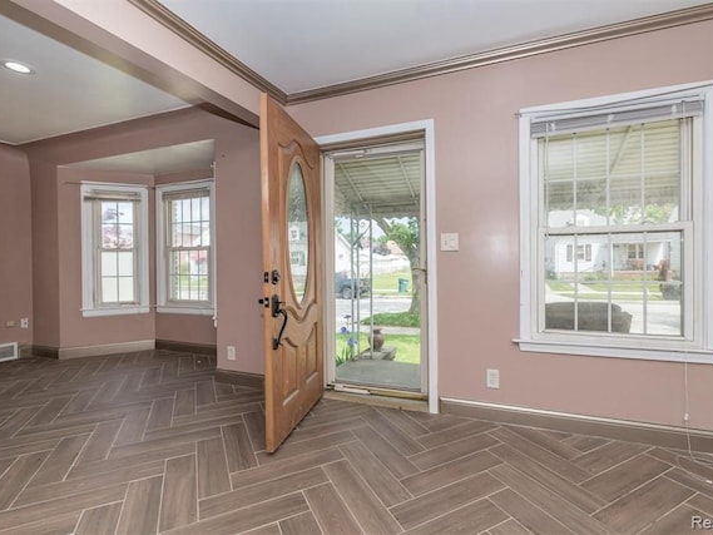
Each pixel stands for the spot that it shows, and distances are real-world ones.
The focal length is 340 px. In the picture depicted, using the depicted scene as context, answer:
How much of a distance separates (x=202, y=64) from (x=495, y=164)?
80.4 inches

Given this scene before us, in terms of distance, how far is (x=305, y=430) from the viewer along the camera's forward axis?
2309 mm

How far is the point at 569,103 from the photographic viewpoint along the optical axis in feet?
6.97

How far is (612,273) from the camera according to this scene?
84.0 inches

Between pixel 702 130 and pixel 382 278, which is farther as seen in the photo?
pixel 382 278

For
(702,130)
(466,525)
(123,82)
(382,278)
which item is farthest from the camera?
(382,278)

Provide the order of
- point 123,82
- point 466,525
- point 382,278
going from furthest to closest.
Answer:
1. point 382,278
2. point 123,82
3. point 466,525

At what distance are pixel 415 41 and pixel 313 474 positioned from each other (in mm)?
2673

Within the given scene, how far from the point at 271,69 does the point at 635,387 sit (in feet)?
10.7

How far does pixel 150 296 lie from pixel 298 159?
128 inches

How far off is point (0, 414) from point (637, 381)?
447 cm

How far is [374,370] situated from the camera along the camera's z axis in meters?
3.49

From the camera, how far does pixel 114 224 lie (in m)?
4.44

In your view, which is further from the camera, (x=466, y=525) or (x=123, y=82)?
(x=123, y=82)

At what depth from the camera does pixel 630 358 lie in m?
2.03

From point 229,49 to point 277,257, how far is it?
4.74 ft

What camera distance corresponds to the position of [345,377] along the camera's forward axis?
3233 mm

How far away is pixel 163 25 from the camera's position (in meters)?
1.95

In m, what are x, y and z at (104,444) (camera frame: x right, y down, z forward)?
(-1.57, 1.11, 2.19)

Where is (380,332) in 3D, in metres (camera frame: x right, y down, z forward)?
(0.28, 0.76, 3.90)

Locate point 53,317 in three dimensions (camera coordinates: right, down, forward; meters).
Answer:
(-3.61, 0.60, 4.19)

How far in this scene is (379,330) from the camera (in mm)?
3894

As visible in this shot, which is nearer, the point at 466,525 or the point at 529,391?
the point at 466,525
